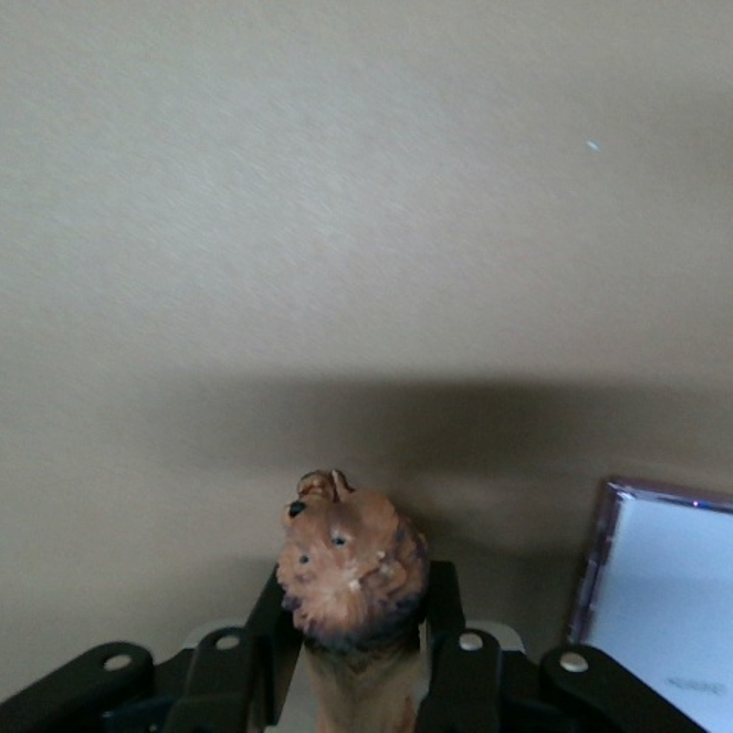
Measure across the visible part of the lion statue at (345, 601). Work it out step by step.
True size ≈ 3.1 cm
Endpoints: (283, 597), (420, 607)
Size in pixels = √((420 - 283)² + (607 - 597)²) = 137 px
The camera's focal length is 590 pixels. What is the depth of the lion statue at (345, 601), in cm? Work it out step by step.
Distance = focal length · true size / size in pixels = 590 · 3.1 / 137 = 13.4 cm
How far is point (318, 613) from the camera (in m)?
0.13
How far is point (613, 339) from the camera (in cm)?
18.0
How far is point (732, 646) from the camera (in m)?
0.18
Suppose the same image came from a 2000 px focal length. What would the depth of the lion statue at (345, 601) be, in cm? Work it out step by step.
Distance = focal length · true size / size in pixels = 2000 · 3.1 / 137 = 45.3 cm
